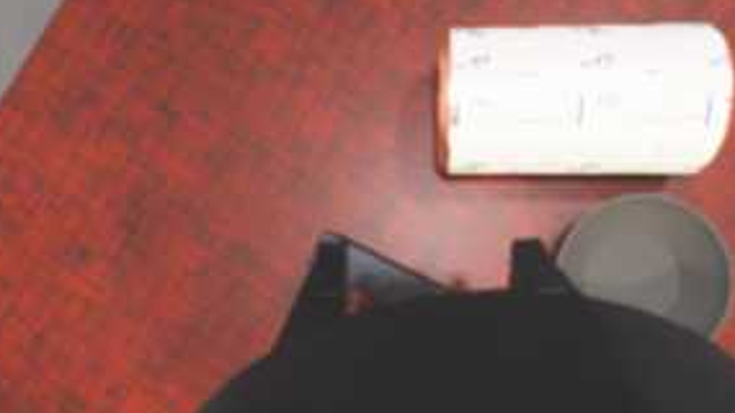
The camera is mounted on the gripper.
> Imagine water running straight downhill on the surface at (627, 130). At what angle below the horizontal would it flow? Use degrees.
36°
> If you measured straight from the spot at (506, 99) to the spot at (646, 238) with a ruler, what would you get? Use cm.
11.2 centimetres
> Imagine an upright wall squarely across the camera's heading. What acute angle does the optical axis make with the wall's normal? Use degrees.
83°
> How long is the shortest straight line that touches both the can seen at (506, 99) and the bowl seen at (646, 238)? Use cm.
1.0 centimetres
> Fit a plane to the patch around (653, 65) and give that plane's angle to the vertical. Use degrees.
78°
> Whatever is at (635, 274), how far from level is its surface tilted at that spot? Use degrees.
0°
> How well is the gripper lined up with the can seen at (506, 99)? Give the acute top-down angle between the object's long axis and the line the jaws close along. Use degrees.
1°
